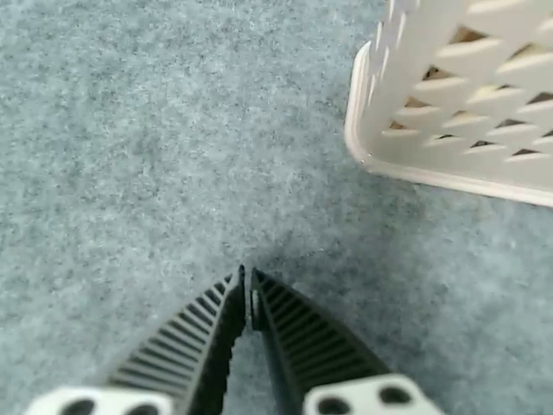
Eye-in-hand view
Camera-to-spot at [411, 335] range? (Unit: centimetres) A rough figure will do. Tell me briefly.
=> The depth is 16 cm.
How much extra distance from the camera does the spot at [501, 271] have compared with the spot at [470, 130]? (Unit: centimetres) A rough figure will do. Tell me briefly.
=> Looks like 3 cm.
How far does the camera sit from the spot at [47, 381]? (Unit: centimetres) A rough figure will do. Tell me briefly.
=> Roughly 16 cm.
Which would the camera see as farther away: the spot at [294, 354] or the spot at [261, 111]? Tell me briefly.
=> I'd go with the spot at [261, 111].
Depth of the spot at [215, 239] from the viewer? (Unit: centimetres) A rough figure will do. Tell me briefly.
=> 17 cm from the camera.
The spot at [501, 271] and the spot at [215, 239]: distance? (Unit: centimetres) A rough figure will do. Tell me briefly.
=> I get 12 cm.
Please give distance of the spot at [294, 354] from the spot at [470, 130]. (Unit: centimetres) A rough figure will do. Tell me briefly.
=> Just about 10 cm.
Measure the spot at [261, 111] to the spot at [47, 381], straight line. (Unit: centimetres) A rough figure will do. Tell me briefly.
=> approx 14 cm
